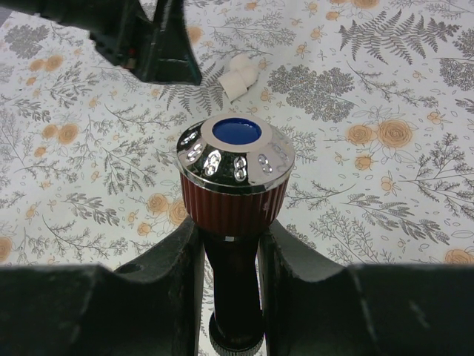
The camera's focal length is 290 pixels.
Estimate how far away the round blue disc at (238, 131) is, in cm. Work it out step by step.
Actual size ~ 1.6 cm
Edges: (212, 131), (261, 131)
Apparent size = 261 - 212 = 49 px
Distance from the camera = focal length * actual size / apparent size = 290 * 1.6 / 49 = 9.5 cm
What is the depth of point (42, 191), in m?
0.45
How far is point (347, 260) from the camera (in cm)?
32.0
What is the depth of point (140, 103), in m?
0.47
